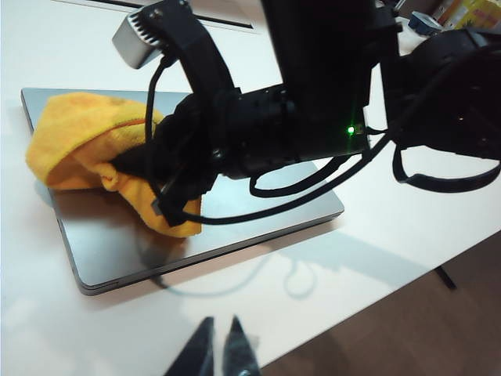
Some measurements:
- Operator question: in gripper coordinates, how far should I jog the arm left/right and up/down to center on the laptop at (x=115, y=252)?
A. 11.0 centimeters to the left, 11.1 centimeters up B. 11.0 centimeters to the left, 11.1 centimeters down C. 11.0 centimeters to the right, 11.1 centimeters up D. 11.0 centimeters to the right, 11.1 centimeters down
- B
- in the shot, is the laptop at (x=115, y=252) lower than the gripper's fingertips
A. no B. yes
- A
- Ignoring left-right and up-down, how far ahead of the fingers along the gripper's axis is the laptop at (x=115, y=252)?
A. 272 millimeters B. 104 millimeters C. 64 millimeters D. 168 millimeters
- D
